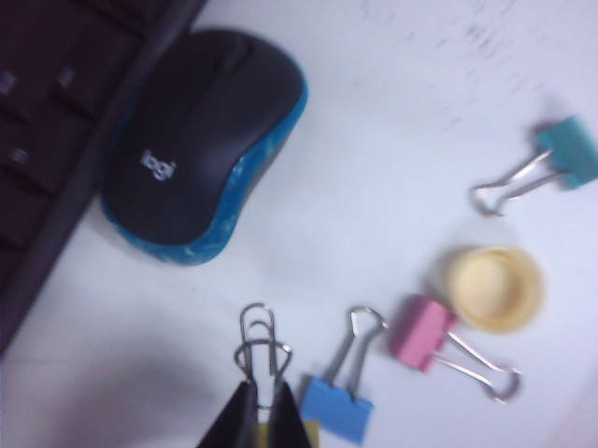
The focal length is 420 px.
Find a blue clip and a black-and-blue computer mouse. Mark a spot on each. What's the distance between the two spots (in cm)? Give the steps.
Blue clip: at (336, 407), depth ≈ 15.7 cm
Black-and-blue computer mouse: at (201, 146), depth ≈ 14.1 cm
Gap across the image ≈ 10.4 cm
Depth gap = 15.7 - 14.1 = 1.6 cm
Distance = √(gap across the image² + depth gap²) = √(10.4² + 1.6²) = 10.5 cm
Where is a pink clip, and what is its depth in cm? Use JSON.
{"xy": [422, 332], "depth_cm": 15.5}
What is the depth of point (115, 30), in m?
0.162
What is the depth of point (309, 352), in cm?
16.7
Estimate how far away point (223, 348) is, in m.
0.169
